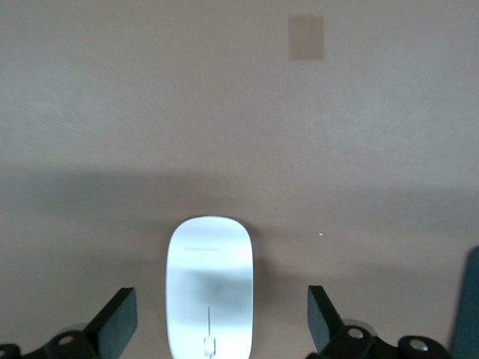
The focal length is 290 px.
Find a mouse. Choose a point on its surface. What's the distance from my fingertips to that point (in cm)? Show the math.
Where the fingertips would meet: at (223, 292), depth ≈ 16.4 cm
Mouse: at (210, 250), depth ≈ 19.6 cm
Forward = object depth − fingertip depth = 19.6 − 16.4 = 3.2 cm
Right of the fingertips ≈ -1.1 cm
Down from the fingertips ≈ -1.7 cm
Total distance = √(forward² + right² + down²) = √(3.2² + (-1.1)² + (-1.7)²) = 3.8 cm
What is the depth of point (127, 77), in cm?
19.8
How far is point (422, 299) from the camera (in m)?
0.211
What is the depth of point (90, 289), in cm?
21.2
